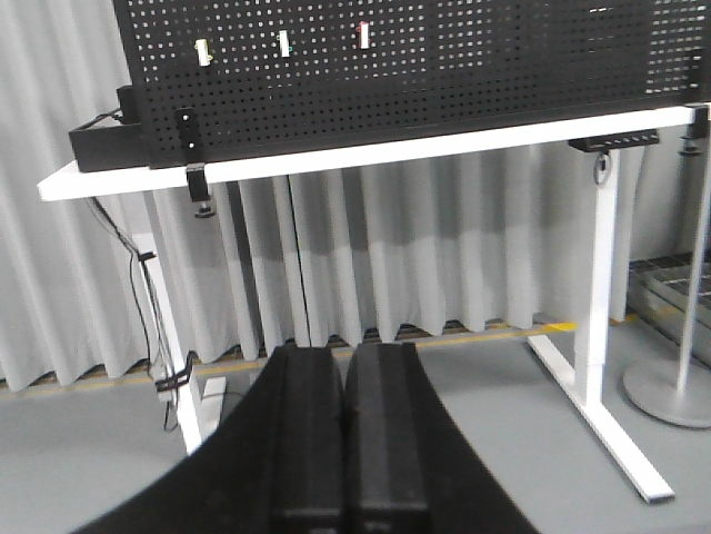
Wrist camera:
1. Please tell me the depth of pixel 252,256 as seen from the camera. Measure in feet. Use a full sentence.
From the lens, pixel 252,256 is about 5.6 feet away.
2. Now determine: pixel 104,359 or pixel 434,108, which is farther from the camera? Use a full sentence.
Comparing how far pixel 104,359 and pixel 434,108 are from the camera, the farther is pixel 104,359.
3. Depth of pixel 350,170 from the viewer (feet)? Use a full sentence.
Seen from the camera, pixel 350,170 lies at a depth of 5.4 feet.
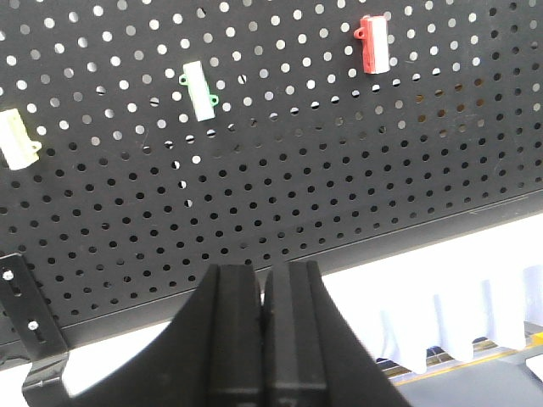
4. Please tell me the depth of pixel 147,329 as seen from the camera. Measure in feet. Use a full sentence.
From the lens, pixel 147,329 is about 1.2 feet away.
5. Now determine: pixel 379,57 or pixel 406,264, which is farther from the camera? Use a full sentence.
Comparing how far pixel 379,57 and pixel 406,264 are from the camera, the farther is pixel 406,264.
6. Depth of pixel 491,359 from the viewer (feet)? Use a full sentence.
Seen from the camera, pixel 491,359 lies at a depth of 4.2 feet.
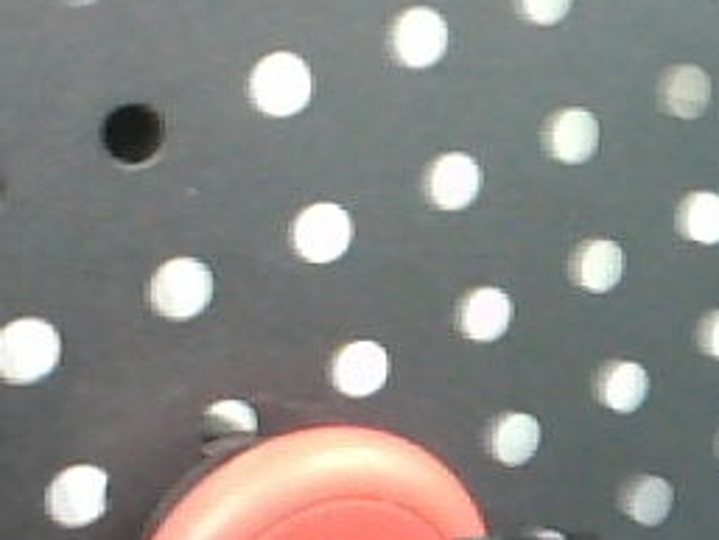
7. Please tell me the depth of pixel 586,236 as seen from the camera. Measure in feet. Use a full sentence.
From the lens, pixel 586,236 is about 0.5 feet away.
8. Depth of pixel 339,351 from the viewer (feet)? Use a full sentence.
Seen from the camera, pixel 339,351 lies at a depth of 0.5 feet.
